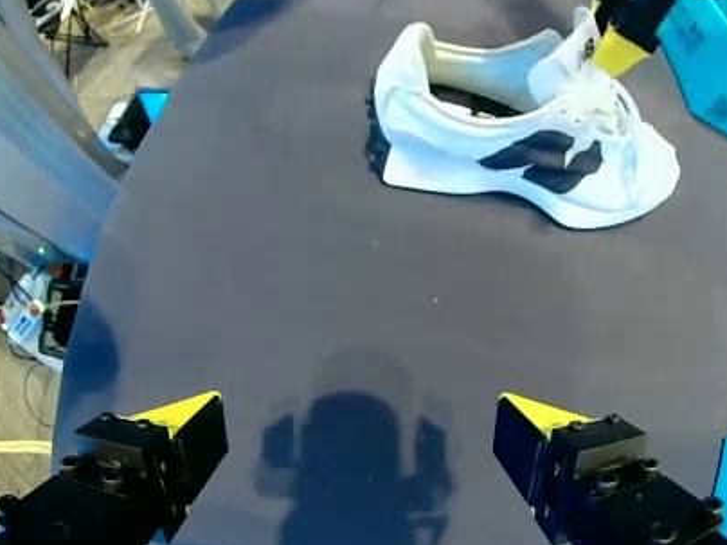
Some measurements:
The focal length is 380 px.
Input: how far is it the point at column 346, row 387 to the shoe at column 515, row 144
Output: 20.4 cm
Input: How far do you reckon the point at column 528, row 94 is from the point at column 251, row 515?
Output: 38.6 cm
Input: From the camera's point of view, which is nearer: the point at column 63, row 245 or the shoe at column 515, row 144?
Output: The shoe at column 515, row 144
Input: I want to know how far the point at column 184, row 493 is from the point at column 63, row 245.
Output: 73.1 cm
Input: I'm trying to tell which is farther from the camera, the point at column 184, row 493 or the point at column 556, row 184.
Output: The point at column 556, row 184
